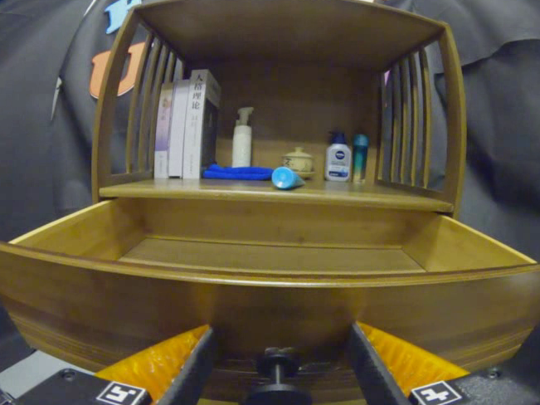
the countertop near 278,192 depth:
0.336 m
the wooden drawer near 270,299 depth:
0.123 m
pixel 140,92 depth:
0.427 m
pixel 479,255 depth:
0.231 m
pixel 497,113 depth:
0.596 m
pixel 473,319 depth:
0.125 m
